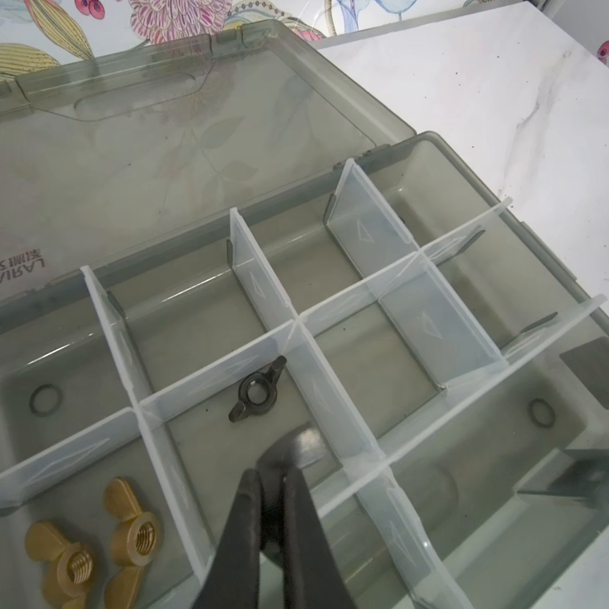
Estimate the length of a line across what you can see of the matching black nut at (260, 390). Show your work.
True span ≈ 2.1 cm
Edges: (240, 383), (277, 396)
Span in pixels = √((277 − 240)² + (396 − 383)²) = 39 px
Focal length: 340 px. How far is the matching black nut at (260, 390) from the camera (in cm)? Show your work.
Depth = focal length × true span ÷ span in pixels = 340 × 2.1 ÷ 39 = 18.3 cm
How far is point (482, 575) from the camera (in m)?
0.15
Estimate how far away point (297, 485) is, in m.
0.09
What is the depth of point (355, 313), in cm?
21.2
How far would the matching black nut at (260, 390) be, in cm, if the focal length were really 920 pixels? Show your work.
Depth = focal length × true span ÷ span in pixels = 920 × 2.1 ÷ 39 = 49.5 cm
